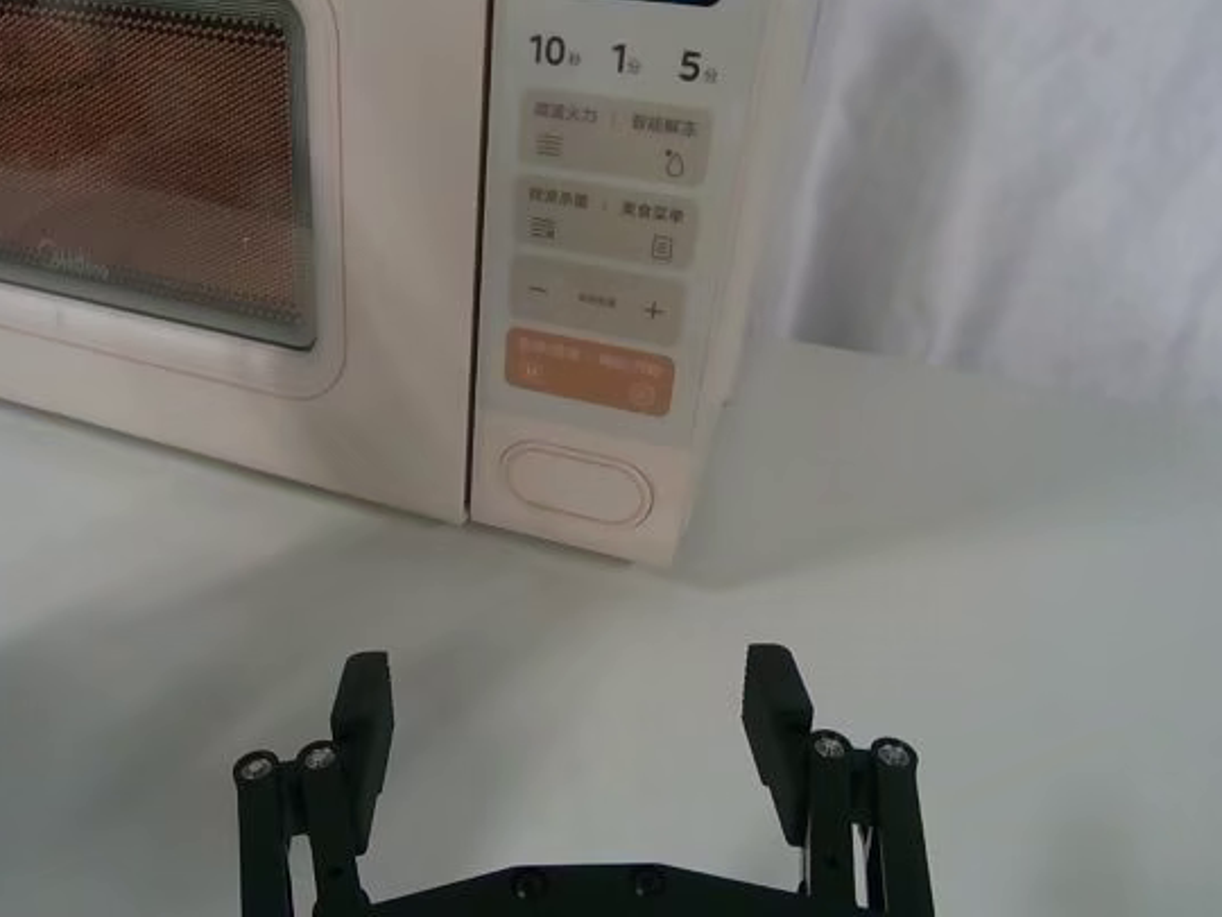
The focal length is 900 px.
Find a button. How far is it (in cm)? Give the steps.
Location: (560, 481)
Opposite edges: (502, 467), (650, 500)
Apparent size = sqrt((650 - 502)**2 + (500 - 467)**2) = 152 px
Physical size ~ 5.5 cm
Distance from the camera = focal length * physical size / apparent size = 900 * 5.5 / 152 = 32.6 cm
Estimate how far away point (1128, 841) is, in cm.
25.9
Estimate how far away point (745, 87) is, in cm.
24.9
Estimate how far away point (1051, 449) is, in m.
0.45
